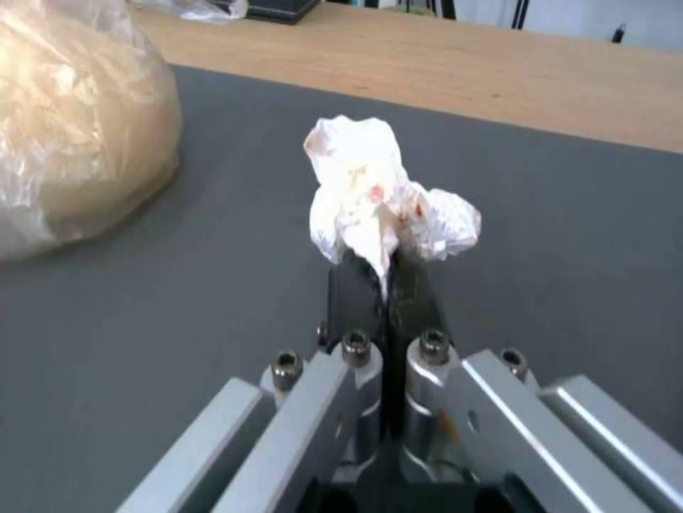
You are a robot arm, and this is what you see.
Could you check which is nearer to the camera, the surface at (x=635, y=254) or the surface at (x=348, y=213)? the surface at (x=348, y=213)
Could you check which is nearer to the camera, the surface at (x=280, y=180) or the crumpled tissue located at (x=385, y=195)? the crumpled tissue located at (x=385, y=195)
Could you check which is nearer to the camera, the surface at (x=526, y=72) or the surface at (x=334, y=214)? the surface at (x=334, y=214)
